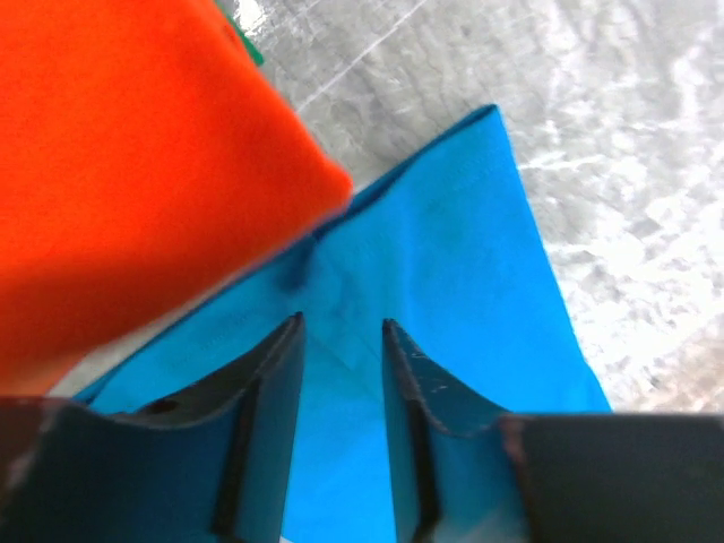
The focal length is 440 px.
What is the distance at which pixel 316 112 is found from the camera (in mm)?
157

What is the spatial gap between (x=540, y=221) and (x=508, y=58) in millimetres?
80

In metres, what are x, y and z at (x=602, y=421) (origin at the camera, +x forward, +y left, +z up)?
(0.033, -0.018, -0.011)

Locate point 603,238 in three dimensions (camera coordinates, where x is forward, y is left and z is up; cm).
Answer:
(23.6, -13.1, 1.9)

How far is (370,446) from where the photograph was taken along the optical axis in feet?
0.823

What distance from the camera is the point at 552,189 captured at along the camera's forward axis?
0.209m

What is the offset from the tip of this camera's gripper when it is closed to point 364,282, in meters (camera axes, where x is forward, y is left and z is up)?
(0.049, -0.008, 0.014)

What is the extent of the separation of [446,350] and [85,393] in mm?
169

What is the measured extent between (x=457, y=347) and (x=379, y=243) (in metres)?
0.084

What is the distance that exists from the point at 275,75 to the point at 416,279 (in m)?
0.107

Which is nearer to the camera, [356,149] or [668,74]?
[356,149]

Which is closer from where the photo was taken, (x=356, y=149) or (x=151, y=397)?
(x=356, y=149)

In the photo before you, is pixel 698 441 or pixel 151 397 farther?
pixel 151 397

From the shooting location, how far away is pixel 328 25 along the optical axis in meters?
0.145

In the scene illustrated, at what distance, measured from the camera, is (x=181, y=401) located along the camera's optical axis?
0.253ft

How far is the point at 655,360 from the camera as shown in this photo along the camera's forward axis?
1.030 ft

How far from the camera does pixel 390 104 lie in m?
0.165

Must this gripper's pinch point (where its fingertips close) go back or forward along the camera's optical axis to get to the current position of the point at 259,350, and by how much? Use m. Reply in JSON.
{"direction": "back", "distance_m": 0.039}

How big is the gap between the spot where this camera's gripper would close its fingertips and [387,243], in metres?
0.055

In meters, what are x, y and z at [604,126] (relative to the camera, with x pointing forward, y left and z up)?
(0.201, -0.112, 0.068)

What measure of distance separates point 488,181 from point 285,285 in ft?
0.324

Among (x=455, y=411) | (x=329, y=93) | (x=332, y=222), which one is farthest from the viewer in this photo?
(x=332, y=222)

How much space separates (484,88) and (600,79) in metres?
0.057

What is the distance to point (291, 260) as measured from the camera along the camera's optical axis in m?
0.184

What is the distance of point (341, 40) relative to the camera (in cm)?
14.9

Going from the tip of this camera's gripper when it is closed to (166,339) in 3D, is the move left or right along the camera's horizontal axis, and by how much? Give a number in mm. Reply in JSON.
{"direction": "left", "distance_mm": 74}

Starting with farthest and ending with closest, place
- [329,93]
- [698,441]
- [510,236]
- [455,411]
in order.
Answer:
[510,236]
[329,93]
[455,411]
[698,441]
